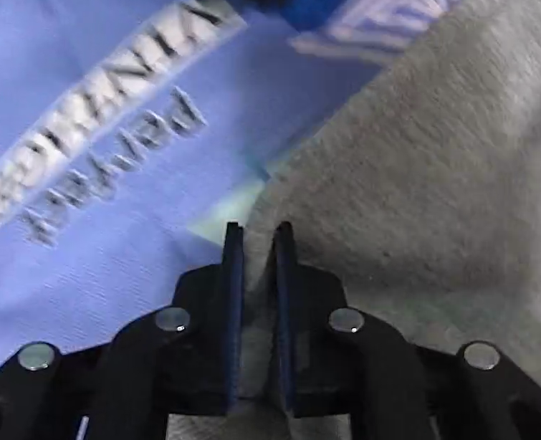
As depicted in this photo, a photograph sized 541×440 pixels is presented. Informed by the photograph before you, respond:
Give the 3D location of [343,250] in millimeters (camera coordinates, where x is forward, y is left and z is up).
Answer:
(137, -23, -10)

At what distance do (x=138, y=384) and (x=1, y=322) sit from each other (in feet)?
0.551

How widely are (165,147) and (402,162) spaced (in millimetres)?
96

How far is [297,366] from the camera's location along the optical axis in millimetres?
78

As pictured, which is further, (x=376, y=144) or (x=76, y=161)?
(x=76, y=161)

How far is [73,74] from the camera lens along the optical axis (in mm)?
201

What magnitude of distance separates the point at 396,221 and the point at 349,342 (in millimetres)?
69

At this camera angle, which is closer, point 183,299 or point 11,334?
point 183,299

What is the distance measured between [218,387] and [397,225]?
0.087 m

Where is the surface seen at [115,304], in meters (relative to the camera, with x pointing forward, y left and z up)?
(0.176, 0.063, -0.038)

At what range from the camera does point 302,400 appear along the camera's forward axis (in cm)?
7.4

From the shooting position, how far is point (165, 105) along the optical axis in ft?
0.589

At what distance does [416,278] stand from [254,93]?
9.6 cm

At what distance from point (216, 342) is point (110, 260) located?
0.111 meters

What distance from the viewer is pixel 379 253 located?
14.0cm

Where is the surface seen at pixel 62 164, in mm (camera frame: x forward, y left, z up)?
(189, 96, 22)

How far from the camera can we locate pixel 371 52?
16.5 cm

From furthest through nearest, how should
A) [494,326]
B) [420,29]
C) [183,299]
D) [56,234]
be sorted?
[56,234]
[420,29]
[494,326]
[183,299]

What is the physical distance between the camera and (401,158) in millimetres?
138

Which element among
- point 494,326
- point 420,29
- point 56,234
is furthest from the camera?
point 56,234

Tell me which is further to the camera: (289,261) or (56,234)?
(56,234)

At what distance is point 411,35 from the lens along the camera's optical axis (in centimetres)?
16.2

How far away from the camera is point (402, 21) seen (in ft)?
0.535
